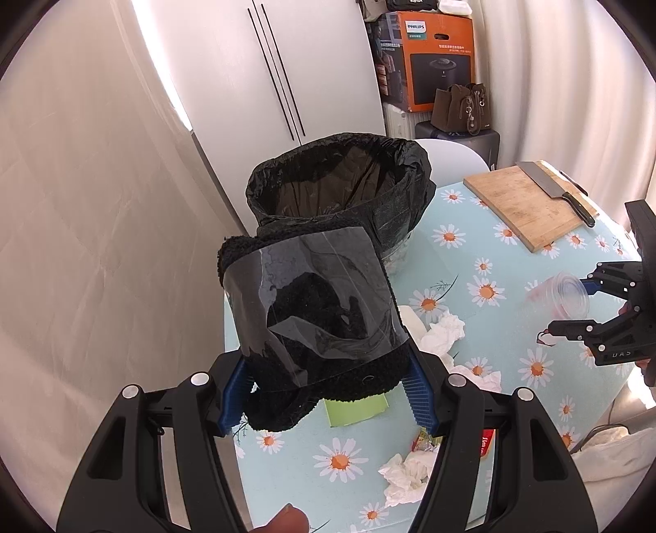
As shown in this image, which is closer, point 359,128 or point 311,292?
point 311,292

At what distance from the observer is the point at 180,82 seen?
0.819 m

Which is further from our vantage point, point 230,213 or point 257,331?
point 230,213

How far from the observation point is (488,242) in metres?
0.410

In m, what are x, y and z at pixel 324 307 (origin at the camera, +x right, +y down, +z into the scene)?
(-0.001, 0.013, 0.082)

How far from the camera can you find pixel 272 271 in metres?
0.084

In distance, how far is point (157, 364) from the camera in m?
0.434

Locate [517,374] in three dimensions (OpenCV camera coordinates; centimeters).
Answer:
(26.7, 15.2, 25.7)

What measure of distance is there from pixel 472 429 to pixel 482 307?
35.2 cm

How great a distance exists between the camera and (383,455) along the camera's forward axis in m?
0.245

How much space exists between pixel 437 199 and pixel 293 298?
53.1 centimetres

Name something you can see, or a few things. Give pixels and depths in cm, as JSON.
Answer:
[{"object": "brown bag", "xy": [460, 106], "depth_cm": 81.5}, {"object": "black-lined trash bin", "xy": [340, 180], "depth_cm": 47.0}, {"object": "orange box", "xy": [434, 61], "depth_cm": 79.3}]

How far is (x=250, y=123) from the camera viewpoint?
43.25 inches

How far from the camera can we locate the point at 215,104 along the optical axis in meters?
0.971

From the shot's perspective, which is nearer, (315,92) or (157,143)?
(157,143)

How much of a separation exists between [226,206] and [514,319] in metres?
1.459

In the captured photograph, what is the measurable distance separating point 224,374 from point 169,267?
67.8 centimetres

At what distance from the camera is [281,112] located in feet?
3.612
